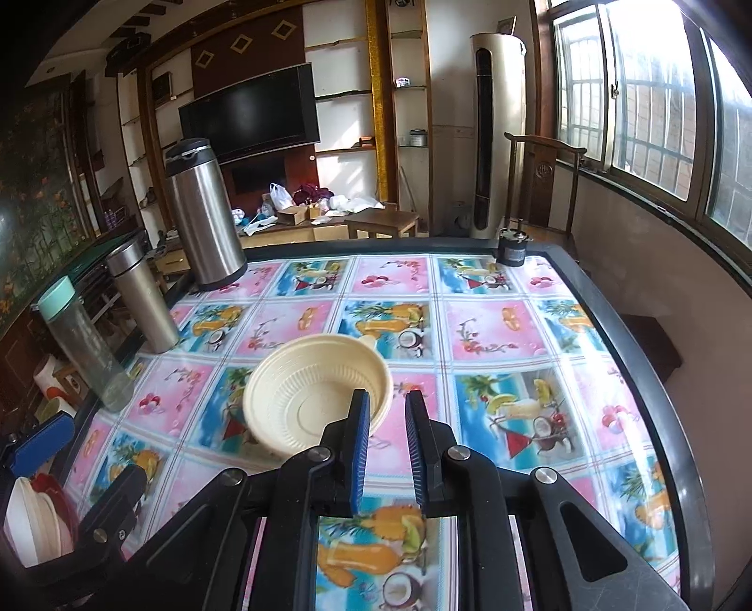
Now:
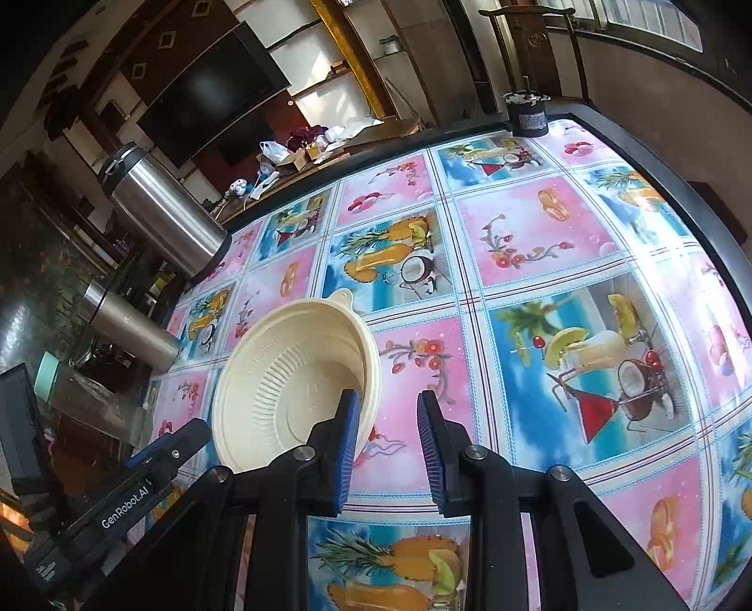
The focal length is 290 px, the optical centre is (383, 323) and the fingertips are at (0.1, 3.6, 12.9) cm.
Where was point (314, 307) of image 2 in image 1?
[345, 341]
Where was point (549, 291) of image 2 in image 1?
[496, 371]
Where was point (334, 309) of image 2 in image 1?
[364, 347]
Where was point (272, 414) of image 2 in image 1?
[284, 410]
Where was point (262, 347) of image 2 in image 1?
[290, 359]
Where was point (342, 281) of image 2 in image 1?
[353, 333]
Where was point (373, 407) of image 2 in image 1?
[381, 419]
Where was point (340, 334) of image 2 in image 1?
[355, 365]
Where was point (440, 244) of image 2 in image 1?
[428, 327]
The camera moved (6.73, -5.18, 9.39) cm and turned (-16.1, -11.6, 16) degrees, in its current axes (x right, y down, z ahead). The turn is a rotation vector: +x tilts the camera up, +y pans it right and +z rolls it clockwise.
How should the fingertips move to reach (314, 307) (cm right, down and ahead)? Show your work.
Match in image 1: (345, 341)
Lens distortion: small
Corrected for the turn = (345, 341) rotated by (16.1, 11.6, -16) degrees = (398, 261)
Shift in x = 398 − 314 = 84 px
Pixels from centre = 398 − 383 = 15 px
Depth = (focal length × move right − pixels from centre × move ahead) ÷ shift = (290 × 6.73 − 15 × 9.39) ÷ 84 = (1951.7 − 140.85) ÷ 84 = 1810.85 ÷ 84 = 21.6 cm
Right of the camera = (x − centre x) × depth ÷ focal length = (314 − 383) × 21.6 ÷ 290 = -5.1 cm
Down from the camera = (y − centre y) × depth ÷ focal length = (307 − 323) × 21.6 ÷ 290 = -1.2 cm
From the fingertips = (right, down, depth) − fingertips = (-5.1, -1.2, 21.6) − (0.1, 3.6, 12.9) = (-5.2, -4.8, 8.7) cm
Is that point where the fingertips would close? no
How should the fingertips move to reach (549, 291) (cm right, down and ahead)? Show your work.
Match in image 1: (496, 371)
Lens distortion: too large to triangulate
Depth ≈ 19.1 cm
Right of the camera ≈ 12.4 cm
Down from the camera ≈ -2.4 cm
From the fingertips = (right, down, depth) − fingertips = (12.4, -2.4, 19.1) − (0.1, 3.6, 12.9) = (12.3, -6.0, 6.2) cm
Is that point where the fingertips would close? no
